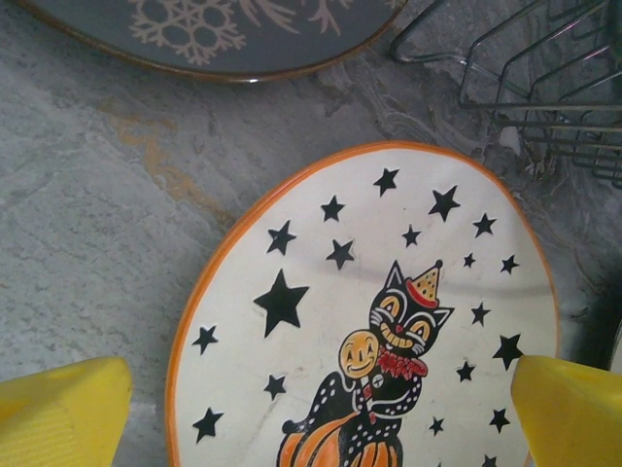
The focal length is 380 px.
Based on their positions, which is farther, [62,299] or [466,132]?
[466,132]

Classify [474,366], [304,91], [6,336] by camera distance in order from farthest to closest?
[474,366]
[304,91]
[6,336]

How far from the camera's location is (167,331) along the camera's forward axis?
150 millimetres

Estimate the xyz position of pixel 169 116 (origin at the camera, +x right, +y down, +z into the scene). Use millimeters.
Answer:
(-57, -46, 149)

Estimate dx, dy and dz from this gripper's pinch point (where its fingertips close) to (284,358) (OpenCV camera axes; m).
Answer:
(-0.015, 0.018, 0.068)

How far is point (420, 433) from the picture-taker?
201 millimetres

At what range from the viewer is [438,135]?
0.215m

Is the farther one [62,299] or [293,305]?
[293,305]

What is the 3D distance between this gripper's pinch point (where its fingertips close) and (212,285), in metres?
0.058

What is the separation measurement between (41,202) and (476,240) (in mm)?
199

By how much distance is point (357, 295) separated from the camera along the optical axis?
180 millimetres

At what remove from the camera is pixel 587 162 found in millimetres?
286

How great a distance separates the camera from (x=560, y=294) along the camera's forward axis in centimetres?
27.3

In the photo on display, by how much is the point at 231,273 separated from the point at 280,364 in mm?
48

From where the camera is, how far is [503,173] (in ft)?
0.793

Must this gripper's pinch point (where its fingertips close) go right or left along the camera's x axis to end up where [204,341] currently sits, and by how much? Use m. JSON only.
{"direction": "left", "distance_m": 0.041}

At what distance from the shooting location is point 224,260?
13.4 cm

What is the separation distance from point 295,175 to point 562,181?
0.733ft

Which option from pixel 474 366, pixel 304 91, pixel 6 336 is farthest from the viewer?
pixel 474 366

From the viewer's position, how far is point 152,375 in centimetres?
14.8

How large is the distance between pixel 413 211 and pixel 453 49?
0.346 ft

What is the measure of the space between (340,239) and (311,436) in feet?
0.292

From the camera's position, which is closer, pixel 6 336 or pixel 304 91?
pixel 6 336

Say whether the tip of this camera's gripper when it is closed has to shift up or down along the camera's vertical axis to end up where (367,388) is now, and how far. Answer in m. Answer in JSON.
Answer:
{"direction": "down", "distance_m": 0.040}

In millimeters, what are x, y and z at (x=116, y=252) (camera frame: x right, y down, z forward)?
(-74, 7, 141)

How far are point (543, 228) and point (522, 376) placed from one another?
209 millimetres

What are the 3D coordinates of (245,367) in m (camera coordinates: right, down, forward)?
(-0.028, 0.052, 0.150)
